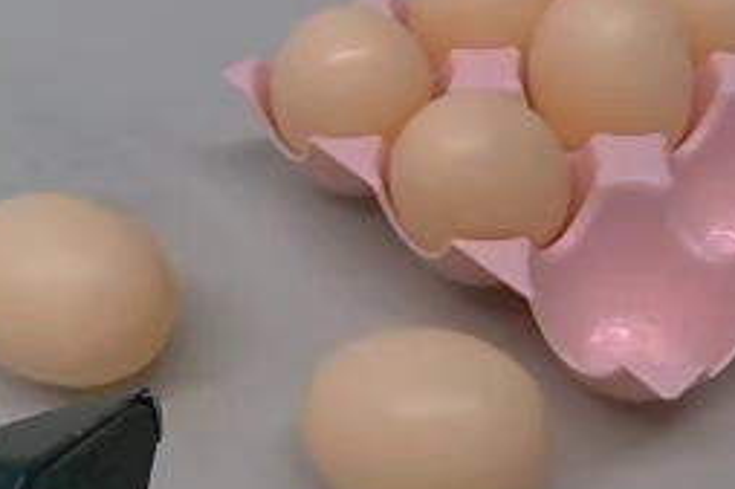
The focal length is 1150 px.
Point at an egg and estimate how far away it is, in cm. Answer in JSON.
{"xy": [423, 432], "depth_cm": 19.6}
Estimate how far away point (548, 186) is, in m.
0.239
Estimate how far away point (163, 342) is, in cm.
23.4
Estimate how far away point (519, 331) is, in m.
0.256
